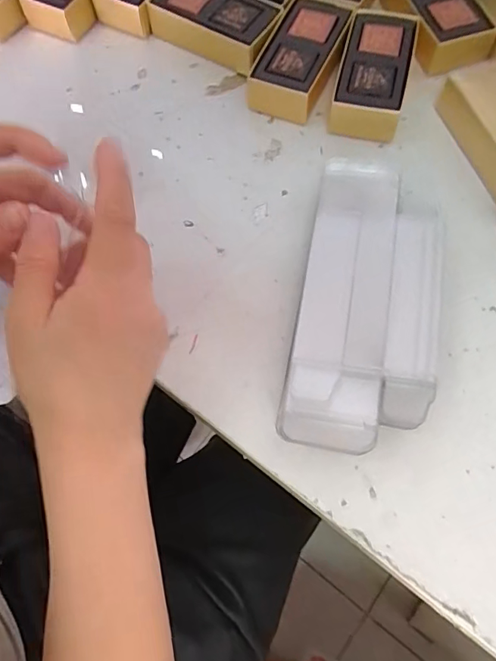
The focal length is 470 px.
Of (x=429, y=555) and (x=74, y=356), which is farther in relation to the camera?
(x=429, y=555)

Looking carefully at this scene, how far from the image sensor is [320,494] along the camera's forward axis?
291mm

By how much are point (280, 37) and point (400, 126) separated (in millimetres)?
127

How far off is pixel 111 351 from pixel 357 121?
0.278m

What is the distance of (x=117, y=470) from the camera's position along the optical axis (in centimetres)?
24.1

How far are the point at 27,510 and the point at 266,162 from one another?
35.7cm

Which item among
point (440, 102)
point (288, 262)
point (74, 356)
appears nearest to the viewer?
point (74, 356)

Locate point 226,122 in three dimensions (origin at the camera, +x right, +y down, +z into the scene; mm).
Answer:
(-18, -177, 408)

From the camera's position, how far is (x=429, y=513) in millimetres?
285

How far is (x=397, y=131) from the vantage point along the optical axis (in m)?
0.397

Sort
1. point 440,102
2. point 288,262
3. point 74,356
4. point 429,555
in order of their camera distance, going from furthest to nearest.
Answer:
point 440,102 → point 288,262 → point 429,555 → point 74,356

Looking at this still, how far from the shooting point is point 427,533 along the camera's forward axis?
0.920 feet

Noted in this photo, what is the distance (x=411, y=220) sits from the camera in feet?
1.100

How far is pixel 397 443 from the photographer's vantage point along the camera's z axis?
0.984 ft

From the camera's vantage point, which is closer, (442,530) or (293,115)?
(442,530)

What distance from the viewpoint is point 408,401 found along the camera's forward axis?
284 millimetres

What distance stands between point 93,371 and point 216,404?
0.108m

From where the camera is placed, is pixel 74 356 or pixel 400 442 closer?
pixel 74 356

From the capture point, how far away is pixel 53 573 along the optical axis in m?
0.230

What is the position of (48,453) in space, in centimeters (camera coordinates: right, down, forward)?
(-9.8, 6.0, 23.1)

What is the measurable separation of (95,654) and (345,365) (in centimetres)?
20.2

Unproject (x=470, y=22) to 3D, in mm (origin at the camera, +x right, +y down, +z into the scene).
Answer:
(186, -257, 404)

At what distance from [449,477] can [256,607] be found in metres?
0.268
